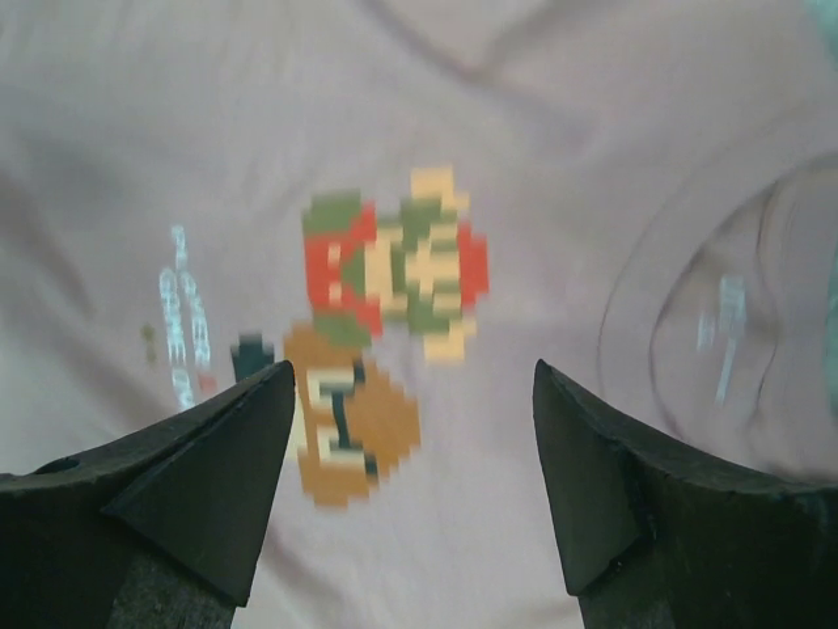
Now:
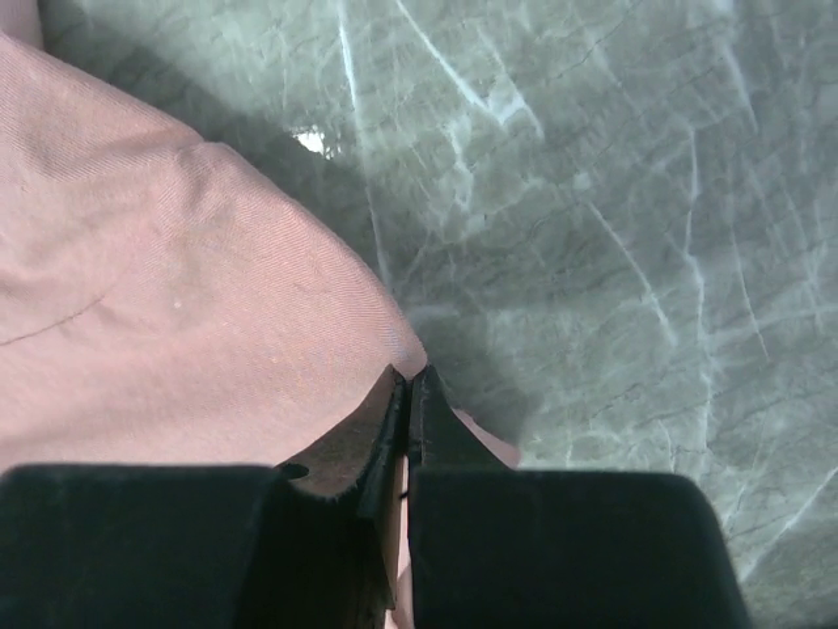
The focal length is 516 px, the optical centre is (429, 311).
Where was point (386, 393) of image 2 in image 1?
on the gripper
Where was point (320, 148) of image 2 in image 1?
out of view
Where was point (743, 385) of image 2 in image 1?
out of view
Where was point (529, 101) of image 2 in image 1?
out of view
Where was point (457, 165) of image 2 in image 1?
out of view
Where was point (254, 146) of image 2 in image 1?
out of view
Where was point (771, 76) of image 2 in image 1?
out of view
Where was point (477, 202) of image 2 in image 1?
out of view
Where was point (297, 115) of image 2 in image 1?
out of view
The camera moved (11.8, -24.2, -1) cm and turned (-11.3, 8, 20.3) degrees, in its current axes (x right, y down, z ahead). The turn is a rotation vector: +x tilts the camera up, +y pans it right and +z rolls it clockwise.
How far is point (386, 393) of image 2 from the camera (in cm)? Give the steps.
In image 1: it moves with the camera, so can't triangulate
Depth ≈ 11.5 cm
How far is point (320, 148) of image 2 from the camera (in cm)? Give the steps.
In image 1: out of view, so can't triangulate
Depth ≈ 14.8 cm
